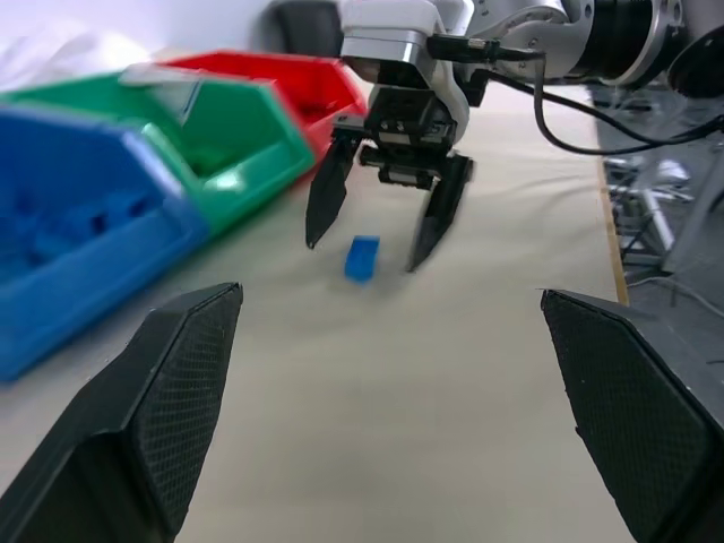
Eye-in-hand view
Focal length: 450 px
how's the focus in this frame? It's soft, with the bins and the table blurred while the near gripper fingers look sharper.
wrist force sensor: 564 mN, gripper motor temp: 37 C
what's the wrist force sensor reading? 564 mN
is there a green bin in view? yes, on the left
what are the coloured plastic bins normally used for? They're normally used for sorting and storing small parts.
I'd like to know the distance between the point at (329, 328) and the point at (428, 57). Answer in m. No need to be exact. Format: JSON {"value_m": 0.14}
